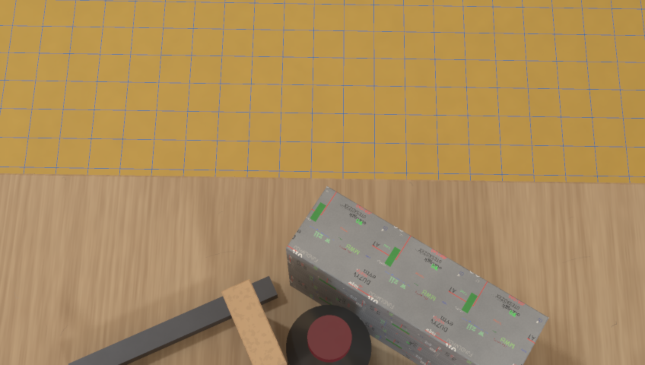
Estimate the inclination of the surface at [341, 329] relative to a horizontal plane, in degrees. 0°
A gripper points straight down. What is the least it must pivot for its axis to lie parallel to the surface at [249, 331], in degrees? 90°
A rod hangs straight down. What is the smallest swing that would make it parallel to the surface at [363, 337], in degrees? 34°
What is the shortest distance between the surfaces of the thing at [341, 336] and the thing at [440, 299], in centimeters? 1 cm
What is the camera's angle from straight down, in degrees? 20°
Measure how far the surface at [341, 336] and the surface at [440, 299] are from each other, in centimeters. 8 cm
